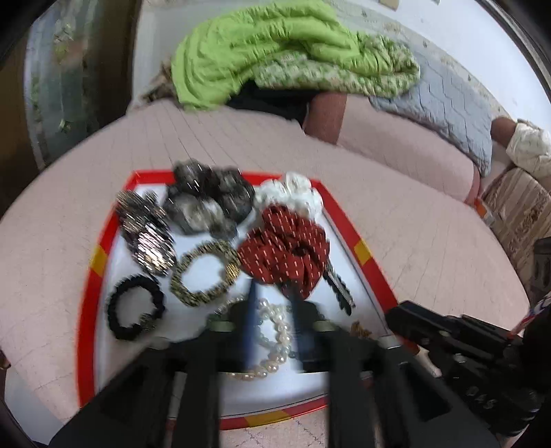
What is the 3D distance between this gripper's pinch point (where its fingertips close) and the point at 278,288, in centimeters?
5.3

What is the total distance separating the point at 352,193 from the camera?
365 mm

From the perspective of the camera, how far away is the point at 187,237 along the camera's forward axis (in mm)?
195

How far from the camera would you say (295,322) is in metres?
0.08

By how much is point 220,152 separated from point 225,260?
0.25m

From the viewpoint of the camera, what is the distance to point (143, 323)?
12.5cm

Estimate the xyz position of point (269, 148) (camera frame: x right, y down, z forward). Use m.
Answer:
(-0.008, -0.170, 0.417)

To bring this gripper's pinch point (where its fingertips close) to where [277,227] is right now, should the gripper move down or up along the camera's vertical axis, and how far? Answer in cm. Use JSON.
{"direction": "up", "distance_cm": 3.8}

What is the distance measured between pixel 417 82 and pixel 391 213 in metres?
0.54

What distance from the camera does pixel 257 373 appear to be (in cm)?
12.6

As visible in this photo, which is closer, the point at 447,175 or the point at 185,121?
the point at 185,121

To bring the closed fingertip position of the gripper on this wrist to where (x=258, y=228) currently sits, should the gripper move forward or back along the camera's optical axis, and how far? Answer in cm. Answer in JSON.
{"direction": "forward", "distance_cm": 6.0}

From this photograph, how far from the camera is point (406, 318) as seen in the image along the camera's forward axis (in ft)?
0.39

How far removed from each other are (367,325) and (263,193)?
0.591 feet

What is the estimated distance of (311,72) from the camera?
0.48 m

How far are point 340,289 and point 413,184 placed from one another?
515mm

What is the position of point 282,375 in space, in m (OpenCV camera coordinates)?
(0.006, 0.106, 0.129)

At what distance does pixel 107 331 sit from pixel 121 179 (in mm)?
228

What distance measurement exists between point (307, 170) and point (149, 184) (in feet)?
0.90

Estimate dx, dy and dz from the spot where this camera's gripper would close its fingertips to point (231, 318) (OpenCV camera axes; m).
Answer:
(-0.019, 0.005, -0.042)

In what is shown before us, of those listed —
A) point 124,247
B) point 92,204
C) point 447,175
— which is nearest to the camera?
point 124,247

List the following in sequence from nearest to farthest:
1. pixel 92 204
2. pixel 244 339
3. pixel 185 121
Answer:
pixel 244 339, pixel 92 204, pixel 185 121

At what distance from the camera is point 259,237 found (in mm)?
188

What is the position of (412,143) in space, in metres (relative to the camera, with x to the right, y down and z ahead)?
(0.457, -0.287, 0.546)

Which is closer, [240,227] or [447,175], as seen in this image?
[240,227]

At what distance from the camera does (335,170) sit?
42.3cm

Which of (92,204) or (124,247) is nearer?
(124,247)
